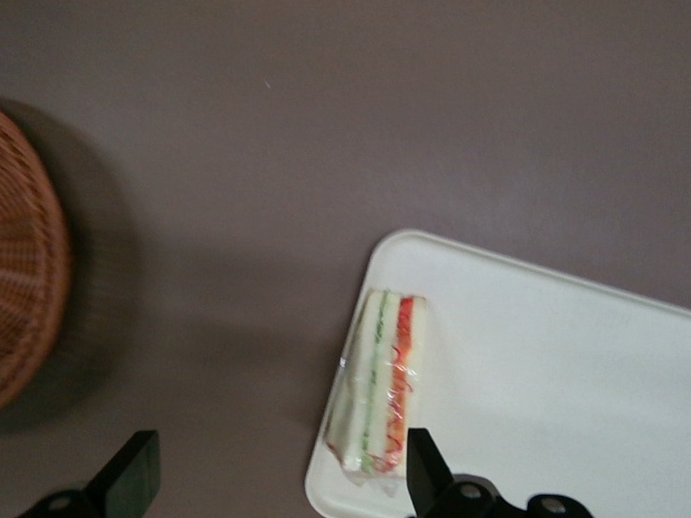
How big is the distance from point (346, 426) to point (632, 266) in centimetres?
28.0

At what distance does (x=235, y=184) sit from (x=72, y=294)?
17.3cm

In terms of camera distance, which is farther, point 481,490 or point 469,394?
point 469,394

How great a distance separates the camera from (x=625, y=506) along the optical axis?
0.380 meters

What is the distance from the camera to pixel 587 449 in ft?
1.236

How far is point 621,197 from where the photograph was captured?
36.6 centimetres

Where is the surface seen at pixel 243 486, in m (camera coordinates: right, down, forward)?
(-0.093, 0.206, 0.385)

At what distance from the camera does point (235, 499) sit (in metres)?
0.386

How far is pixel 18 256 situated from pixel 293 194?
0.771 feet

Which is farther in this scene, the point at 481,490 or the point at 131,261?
the point at 131,261

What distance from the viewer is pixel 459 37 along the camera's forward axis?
36.1cm

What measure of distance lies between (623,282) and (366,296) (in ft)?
0.733

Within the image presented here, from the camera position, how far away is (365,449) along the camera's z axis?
0.276m

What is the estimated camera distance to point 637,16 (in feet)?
1.177

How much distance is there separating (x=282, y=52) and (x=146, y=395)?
1.053 feet

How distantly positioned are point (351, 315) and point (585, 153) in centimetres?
24.3

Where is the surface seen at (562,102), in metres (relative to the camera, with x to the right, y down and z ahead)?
(0.183, -0.132, 0.363)

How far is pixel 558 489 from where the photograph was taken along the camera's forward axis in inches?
14.92

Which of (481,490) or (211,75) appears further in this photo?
(211,75)

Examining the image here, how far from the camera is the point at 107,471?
112 millimetres

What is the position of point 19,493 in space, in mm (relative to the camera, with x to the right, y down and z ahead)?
(-295, 212, 386)
